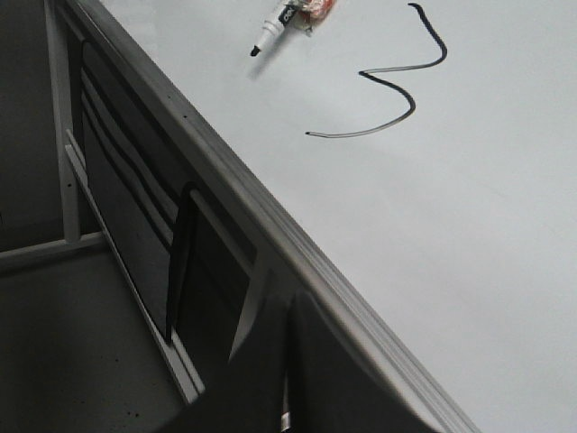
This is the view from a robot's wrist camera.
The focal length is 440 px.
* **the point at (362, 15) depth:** 32.1cm
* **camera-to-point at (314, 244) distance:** 25.9cm
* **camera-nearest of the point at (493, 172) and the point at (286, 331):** the point at (286, 331)
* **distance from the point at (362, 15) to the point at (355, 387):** 30.3cm
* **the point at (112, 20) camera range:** 48.6cm
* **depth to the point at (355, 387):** 7.3cm
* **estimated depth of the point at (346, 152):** 28.1cm
